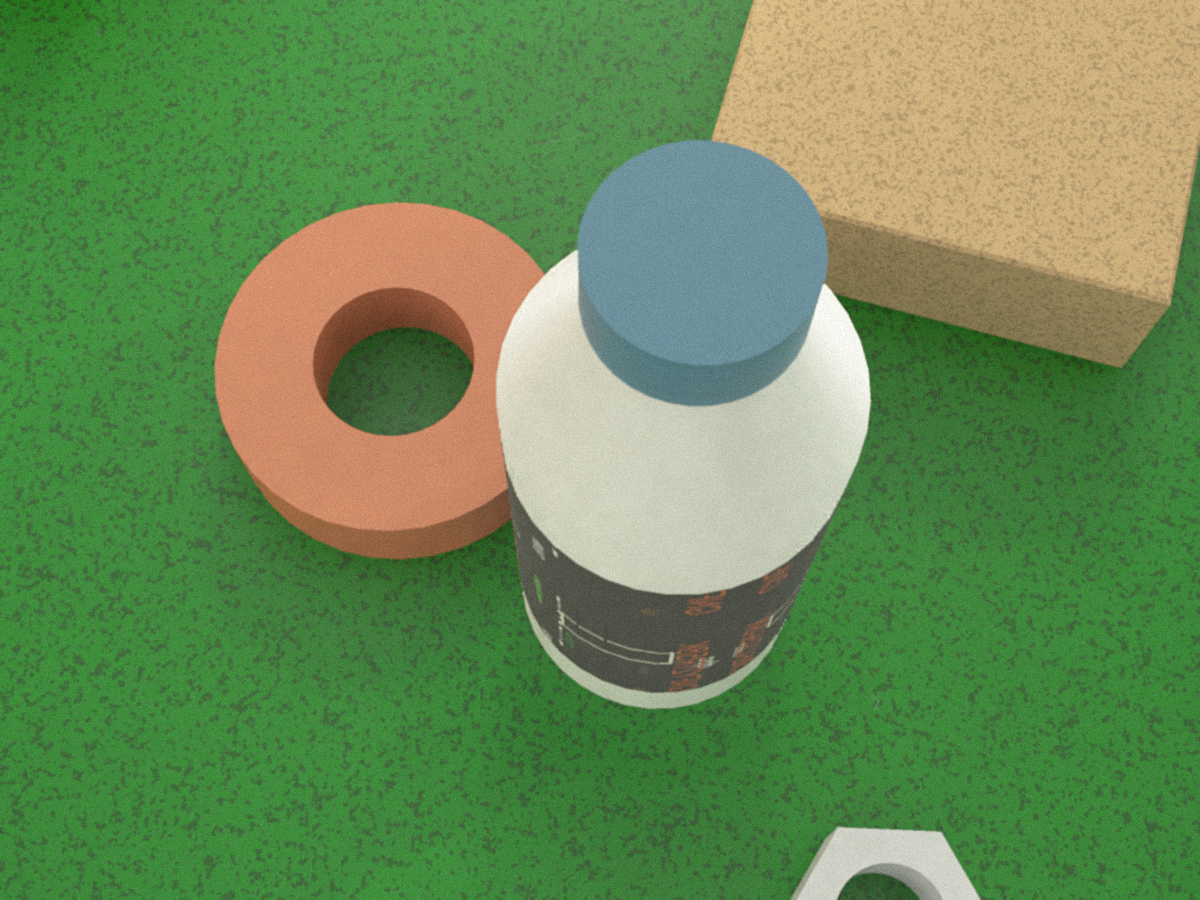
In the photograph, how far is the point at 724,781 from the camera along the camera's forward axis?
31.5 cm

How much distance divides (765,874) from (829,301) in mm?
127

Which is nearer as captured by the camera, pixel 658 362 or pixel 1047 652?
pixel 658 362

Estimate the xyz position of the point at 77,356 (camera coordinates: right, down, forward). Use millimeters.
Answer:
(-110, -20, 345)

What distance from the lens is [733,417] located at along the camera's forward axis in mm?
209

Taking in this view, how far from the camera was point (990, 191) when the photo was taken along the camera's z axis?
0.323 meters

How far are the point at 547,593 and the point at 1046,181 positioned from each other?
0.436 ft

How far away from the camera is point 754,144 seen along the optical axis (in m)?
0.326

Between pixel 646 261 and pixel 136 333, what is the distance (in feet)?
0.601

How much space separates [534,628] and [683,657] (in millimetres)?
51

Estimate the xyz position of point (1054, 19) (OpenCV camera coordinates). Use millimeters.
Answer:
(93, -88, 337)

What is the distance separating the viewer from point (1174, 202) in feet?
1.057

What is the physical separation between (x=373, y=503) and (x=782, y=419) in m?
0.121

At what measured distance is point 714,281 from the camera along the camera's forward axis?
195 mm

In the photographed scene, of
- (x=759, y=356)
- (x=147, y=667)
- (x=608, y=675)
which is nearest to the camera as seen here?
(x=759, y=356)

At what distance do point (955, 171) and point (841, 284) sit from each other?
0.115 feet

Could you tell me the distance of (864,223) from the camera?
321 mm

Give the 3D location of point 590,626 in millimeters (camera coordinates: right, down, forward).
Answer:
(-2, 29, 272)

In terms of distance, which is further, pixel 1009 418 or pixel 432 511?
pixel 1009 418

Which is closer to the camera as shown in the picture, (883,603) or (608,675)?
(608,675)

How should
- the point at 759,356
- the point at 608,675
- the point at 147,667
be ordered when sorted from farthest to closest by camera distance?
the point at 147,667 > the point at 608,675 > the point at 759,356

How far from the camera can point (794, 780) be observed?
31.5cm

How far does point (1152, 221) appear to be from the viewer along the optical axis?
0.321m
